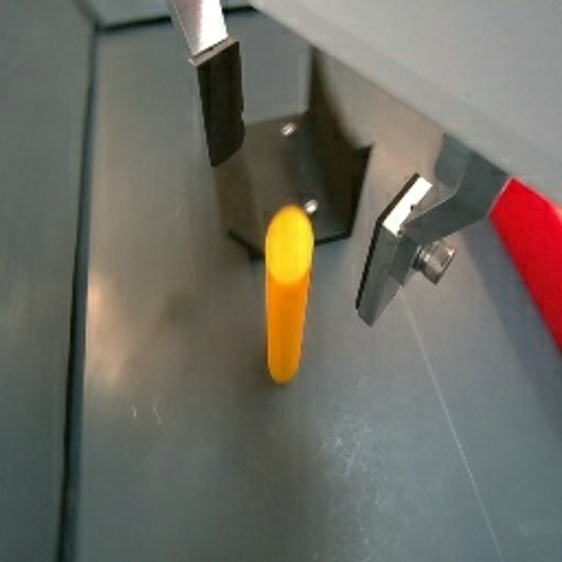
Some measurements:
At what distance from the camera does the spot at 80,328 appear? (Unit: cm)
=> 25.7
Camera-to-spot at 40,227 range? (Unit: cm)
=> 26.0
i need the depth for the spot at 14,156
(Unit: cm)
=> 26.8
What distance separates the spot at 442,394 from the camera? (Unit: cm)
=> 23.7
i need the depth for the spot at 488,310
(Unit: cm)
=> 26.3
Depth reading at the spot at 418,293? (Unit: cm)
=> 27.0
